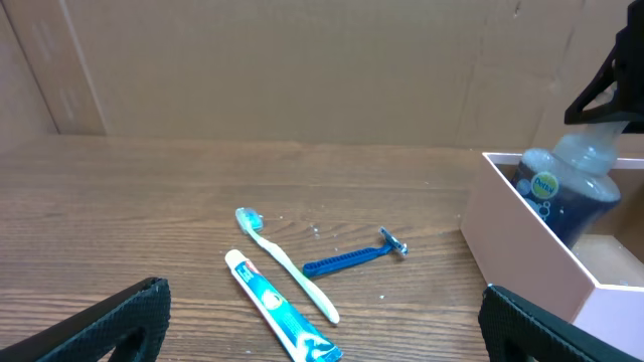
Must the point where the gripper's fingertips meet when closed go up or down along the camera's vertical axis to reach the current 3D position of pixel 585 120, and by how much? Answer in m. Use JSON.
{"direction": "up", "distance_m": 0.084}

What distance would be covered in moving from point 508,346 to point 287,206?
0.365m

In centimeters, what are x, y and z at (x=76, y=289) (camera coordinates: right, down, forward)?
(-23.4, 10.1, 30.6)

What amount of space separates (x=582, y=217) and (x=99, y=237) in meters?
0.480

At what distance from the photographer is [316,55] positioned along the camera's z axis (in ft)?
1.775

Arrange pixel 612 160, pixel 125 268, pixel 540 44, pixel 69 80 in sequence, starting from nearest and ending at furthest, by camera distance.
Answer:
1. pixel 612 160
2. pixel 125 268
3. pixel 540 44
4. pixel 69 80

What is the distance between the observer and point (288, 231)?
38.7 centimetres

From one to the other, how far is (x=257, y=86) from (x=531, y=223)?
46.6 centimetres

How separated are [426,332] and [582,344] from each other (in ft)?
0.779

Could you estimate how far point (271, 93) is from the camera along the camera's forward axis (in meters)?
0.576

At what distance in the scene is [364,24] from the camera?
1.687 feet

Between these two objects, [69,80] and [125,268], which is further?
[69,80]

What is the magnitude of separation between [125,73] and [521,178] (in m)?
0.623

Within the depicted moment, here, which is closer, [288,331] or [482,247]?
[288,331]

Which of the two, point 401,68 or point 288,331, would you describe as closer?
point 288,331

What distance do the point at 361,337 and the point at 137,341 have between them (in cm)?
22.1

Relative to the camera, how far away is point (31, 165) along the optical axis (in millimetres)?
519

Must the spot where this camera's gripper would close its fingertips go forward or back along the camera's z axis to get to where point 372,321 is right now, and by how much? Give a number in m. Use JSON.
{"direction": "forward", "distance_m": 0.188}

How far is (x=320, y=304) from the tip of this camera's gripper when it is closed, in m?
0.207

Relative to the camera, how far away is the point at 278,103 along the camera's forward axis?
1.923ft

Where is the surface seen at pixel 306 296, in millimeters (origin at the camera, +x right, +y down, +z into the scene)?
(-16, 107, 305)

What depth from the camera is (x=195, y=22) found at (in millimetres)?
519

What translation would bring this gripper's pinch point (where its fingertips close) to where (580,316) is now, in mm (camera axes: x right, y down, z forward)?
(162, 50, 108)

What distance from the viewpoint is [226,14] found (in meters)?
0.512

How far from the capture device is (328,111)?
23.27 inches

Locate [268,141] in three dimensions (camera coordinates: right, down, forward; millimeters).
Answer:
(-106, -78, 624)

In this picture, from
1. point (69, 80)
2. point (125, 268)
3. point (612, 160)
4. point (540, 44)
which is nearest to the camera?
point (612, 160)
